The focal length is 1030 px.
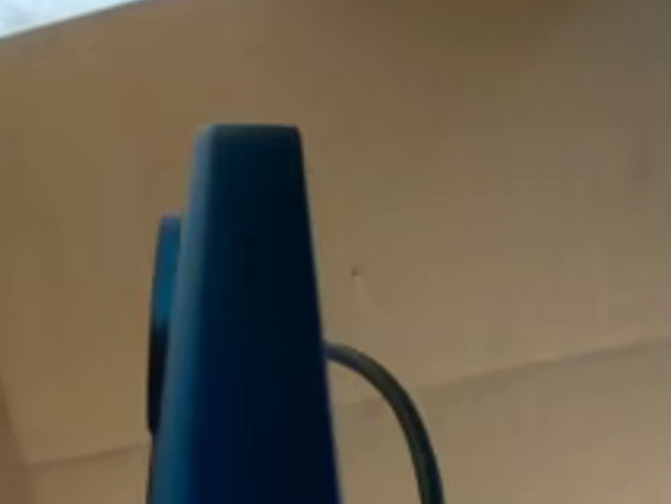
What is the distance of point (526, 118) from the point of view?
0.941m

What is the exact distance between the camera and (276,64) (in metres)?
0.940

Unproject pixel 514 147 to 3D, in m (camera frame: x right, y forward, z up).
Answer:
(0.156, 0.944, 0.094)

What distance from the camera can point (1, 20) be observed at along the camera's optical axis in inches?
33.55

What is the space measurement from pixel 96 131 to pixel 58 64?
0.237 ft

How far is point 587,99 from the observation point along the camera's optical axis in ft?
3.074

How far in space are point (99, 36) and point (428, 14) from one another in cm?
30.2

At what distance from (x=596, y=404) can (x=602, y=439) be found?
0.110 feet

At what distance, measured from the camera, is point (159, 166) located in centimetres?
95.2

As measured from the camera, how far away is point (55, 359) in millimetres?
974

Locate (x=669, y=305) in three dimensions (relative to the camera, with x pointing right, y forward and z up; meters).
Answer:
(0.294, 0.961, -0.048)

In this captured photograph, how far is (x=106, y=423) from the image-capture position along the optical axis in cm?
98.1

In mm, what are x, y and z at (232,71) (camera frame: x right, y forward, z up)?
(-97, 941, 166)

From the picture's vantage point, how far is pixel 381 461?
955 millimetres

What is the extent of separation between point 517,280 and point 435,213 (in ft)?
0.314

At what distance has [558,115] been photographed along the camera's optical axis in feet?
3.082

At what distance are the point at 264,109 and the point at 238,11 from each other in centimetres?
9.2
